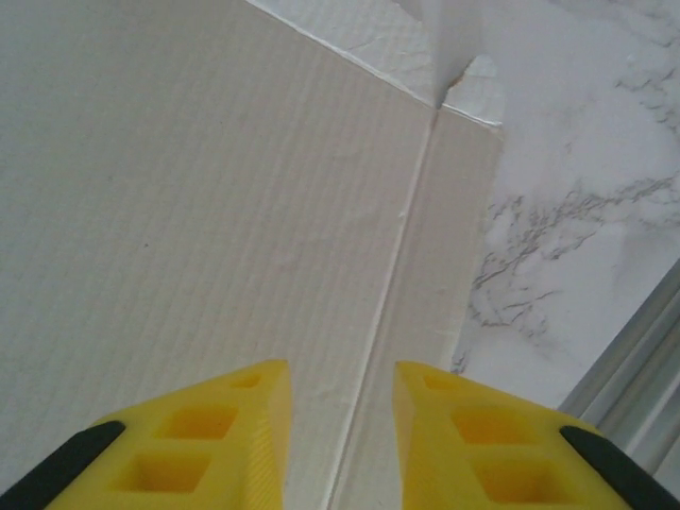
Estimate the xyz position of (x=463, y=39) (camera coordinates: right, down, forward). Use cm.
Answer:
(4.8, -8.2, 15.9)

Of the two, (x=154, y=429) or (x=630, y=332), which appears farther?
(x=630, y=332)

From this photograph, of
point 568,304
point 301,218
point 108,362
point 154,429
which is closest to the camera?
point 154,429

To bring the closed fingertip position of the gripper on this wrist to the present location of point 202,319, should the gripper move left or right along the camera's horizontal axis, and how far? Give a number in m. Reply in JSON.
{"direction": "left", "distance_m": 0.038}

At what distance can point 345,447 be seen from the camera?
4.82 inches

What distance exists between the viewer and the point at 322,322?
124 mm

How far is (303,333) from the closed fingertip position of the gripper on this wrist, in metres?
0.030

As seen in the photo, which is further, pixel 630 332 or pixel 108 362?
pixel 630 332

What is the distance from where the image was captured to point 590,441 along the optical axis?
0.197 ft

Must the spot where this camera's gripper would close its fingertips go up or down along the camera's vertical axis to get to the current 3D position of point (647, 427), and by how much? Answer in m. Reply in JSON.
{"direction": "down", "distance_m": 0.044}

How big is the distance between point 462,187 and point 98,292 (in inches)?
4.71

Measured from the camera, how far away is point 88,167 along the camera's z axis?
0.106 meters

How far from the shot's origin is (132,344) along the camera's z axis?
10.5 centimetres

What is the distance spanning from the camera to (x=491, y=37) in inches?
6.49

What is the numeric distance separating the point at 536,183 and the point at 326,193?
0.089 meters

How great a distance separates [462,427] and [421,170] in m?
0.095

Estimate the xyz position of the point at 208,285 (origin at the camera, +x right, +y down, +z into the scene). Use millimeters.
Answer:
(-35, 9, 113)

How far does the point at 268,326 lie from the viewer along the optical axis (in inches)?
4.65

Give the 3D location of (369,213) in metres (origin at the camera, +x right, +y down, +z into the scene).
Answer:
(0.010, -0.013, 0.135)

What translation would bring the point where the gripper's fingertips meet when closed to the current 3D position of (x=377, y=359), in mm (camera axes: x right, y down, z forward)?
(11, 3, 34)

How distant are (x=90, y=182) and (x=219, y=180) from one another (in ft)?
0.106

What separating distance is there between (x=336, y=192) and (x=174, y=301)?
57 millimetres

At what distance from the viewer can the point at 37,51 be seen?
10.5 centimetres

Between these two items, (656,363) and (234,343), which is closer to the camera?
(234,343)

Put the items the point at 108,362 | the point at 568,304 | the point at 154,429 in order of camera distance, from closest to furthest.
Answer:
the point at 154,429 → the point at 108,362 → the point at 568,304

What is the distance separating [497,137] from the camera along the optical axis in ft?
0.523

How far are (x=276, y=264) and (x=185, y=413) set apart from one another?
56 millimetres
